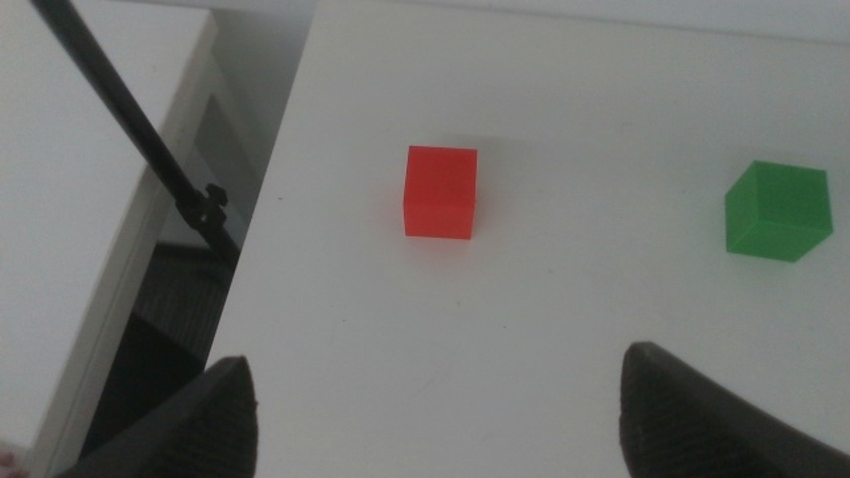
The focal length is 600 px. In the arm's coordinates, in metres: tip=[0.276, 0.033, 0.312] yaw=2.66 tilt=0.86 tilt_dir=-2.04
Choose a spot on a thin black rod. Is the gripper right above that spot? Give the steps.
Thin black rod: pixel (134, 121)
Where the gripper would land: below the picture
Gap right in the picture ≈ -0.201 m
Gap up in the picture ≈ 0.237 m
Picture right, in the arm's axes = (cos(yaw), sin(yaw)) = (cos(2.66), sin(2.66)) = (-0.886, 0.463)
Picture up, in the arm's axes = (-sin(yaw), cos(yaw)) = (-0.463, -0.886)
Move = gap right × picture right + gap up × picture up = -0.201 × (-0.886, 0.463) + 0.237 × (-0.463, -0.886) = (0.068, -0.303) m
New position = tip + move = (0.276, 0.033) + (0.068, -0.303) = (0.344, -0.270) m
Length of the move = √(0.068² + (-0.303)²) = 0.311 m
Lined up (within 0.02 m)? 0.311 ≥ 0.02, so no
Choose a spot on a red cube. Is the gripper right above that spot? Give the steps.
Red cube: pixel (438, 193)
Where the gripper would land: below the picture
Gap right in the picture ≈ 0.002 m
Gap up in the picture ≈ 0.189 m
Picture right, in the arm's axes = (cos(yaw), sin(yaw)) = (cos(2.66), sin(2.66)) = (-0.886, 0.463)
Picture up, in the arm's axes = (-sin(yaw), cos(yaw)) = (-0.463, -0.886)
Move = gap right × picture right + gap up × picture up = 0.002 × (-0.886, 0.463) + 0.189 × (-0.463, -0.886) = (-0.089, -0.167) m
New position = tip + move = (0.276, 0.033) + (-0.089, -0.167) = (0.187, -0.134) m
Length of the move = √((-0.089)² + (-0.167)²) = 0.189 m
Lined up (within 0.02 m)? 0.189 ≥ 0.02, so no
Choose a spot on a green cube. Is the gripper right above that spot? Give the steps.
Green cube: pixel (777, 210)
Where the gripper would land: below the picture
Gap right in the picture ≈ 0.230 m
Gap up in the picture ≈ 0.167 m
Picture right, in the arm's axes = (cos(yaw), sin(yaw)) = (cos(2.66), sin(2.66)) = (-0.886, 0.463)
Picture up, in the arm's axes = (-sin(yaw), cos(yaw)) = (-0.463, -0.886)
Move = gap right × picture right + gap up × picture up = 0.230 × (-0.886, 0.463) + 0.167 × (-0.463, -0.886) = (-0.281, -0.041) m
New position = tip + move = (0.276, 0.033) + (-0.281, -0.041) = (-0.005, -0.008) m
Length of the move = √((-0.281)² + (-0.041)²) = 0.284 m
Lined up (within 0.02 m)? 0.284 ≥ 0.02, so no
